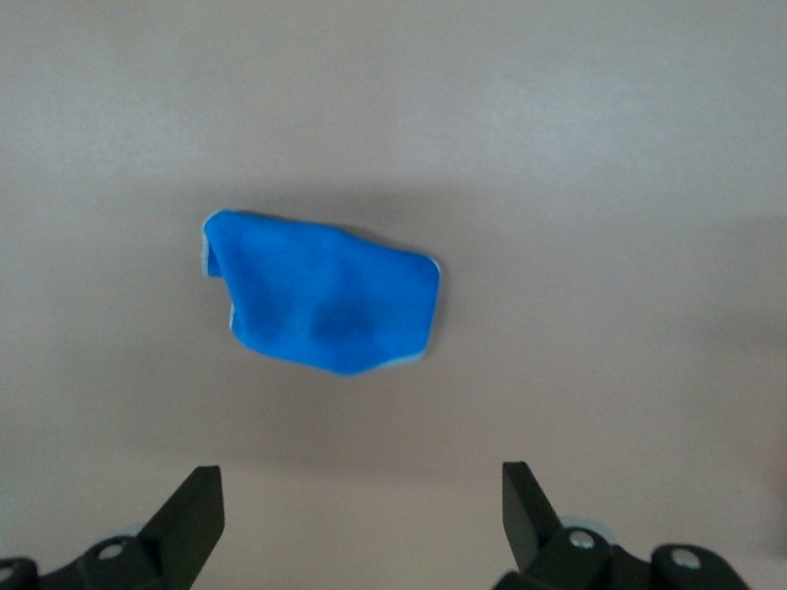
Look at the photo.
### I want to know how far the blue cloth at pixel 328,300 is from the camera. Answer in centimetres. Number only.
43.6

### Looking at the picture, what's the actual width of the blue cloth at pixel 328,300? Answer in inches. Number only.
5.1

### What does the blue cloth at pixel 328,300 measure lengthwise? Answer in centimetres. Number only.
22.4

